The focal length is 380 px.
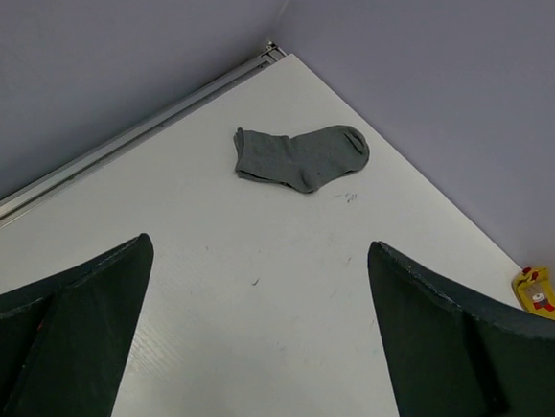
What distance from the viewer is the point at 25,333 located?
75 millimetres

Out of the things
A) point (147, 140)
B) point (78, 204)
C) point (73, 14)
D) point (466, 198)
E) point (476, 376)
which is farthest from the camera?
point (466, 198)

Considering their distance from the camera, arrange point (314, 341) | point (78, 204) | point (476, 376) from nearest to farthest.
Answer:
point (476, 376)
point (78, 204)
point (314, 341)

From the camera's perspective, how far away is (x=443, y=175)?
654mm

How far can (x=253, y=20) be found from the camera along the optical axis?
0.57 m

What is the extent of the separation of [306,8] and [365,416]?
1.972 ft

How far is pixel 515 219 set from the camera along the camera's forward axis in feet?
2.06

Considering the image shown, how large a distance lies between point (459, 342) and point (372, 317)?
436 mm

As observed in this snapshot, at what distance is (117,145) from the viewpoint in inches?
18.55

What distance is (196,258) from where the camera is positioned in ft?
1.40

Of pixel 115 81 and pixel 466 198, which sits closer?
pixel 115 81

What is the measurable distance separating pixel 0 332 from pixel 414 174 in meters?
0.67

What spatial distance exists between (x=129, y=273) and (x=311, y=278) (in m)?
0.37

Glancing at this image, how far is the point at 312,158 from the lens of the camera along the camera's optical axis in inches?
22.13

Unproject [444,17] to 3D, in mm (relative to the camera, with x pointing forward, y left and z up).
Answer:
(511, -230, 264)

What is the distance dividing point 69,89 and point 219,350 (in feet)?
0.98

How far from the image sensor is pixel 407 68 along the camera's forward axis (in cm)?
58.0

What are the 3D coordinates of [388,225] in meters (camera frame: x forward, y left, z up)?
(0.579, -0.171, -0.026)

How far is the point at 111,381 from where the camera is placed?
0.374ft

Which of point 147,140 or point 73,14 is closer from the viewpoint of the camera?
point 73,14

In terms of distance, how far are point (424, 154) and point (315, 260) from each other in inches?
12.03

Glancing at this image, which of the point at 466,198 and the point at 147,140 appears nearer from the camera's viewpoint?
the point at 147,140

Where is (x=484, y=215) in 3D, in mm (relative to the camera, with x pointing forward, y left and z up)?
(655, -362, -12)
